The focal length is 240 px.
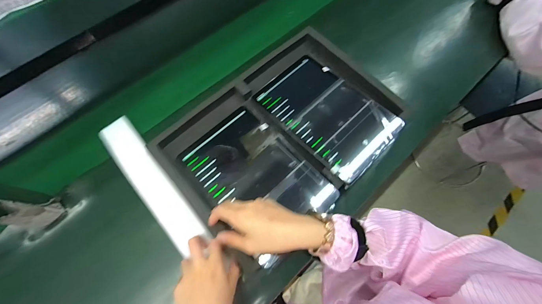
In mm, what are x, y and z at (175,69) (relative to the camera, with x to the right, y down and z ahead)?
(-217, -187, 549)

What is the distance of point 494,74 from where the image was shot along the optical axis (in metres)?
0.676

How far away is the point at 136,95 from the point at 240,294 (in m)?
0.448

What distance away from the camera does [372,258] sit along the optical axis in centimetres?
31.8

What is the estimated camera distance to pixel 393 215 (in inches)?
13.62

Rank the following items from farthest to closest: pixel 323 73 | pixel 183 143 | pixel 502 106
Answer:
pixel 502 106 > pixel 323 73 > pixel 183 143

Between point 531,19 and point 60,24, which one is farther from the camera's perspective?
point 60,24

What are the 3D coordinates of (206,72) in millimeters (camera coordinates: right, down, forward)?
(-142, -176, 535)

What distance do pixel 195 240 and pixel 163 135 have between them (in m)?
0.201

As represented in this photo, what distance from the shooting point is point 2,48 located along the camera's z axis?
2.310 ft

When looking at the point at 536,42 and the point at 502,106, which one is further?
the point at 502,106

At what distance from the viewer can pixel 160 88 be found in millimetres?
528

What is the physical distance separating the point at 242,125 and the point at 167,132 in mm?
346

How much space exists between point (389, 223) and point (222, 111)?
0.351 meters

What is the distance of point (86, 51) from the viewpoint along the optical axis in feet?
1.888

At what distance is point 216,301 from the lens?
12.18 inches

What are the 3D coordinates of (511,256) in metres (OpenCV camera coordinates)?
(0.262, 0.114, 0.263)

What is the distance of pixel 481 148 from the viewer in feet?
2.660

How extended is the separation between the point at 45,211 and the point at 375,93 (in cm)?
62.4

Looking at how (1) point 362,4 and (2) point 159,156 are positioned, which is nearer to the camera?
(2) point 159,156

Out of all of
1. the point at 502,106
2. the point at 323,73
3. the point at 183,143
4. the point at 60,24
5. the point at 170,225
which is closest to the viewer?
the point at 170,225

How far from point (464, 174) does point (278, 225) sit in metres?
1.387

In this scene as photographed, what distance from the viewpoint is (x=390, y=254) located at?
31.9 cm
